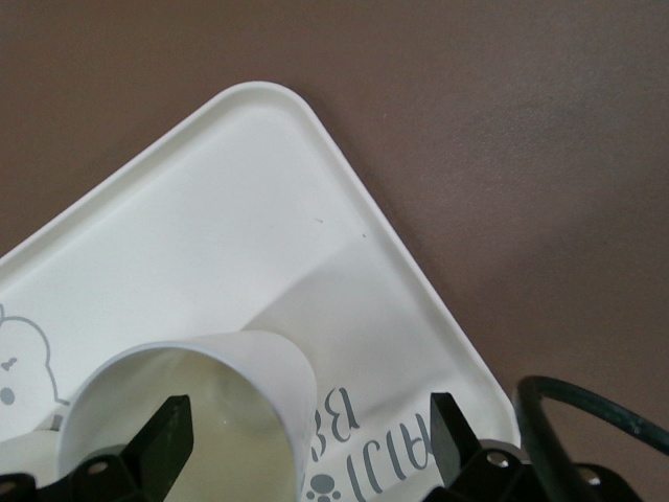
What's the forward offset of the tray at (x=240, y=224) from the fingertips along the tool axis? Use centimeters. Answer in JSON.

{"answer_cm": 5}

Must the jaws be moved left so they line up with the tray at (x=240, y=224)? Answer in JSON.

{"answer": true}

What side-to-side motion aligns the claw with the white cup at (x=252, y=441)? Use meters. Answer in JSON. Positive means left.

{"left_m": 0.03}

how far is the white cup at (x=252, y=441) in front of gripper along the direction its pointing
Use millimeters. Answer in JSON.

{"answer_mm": 24}

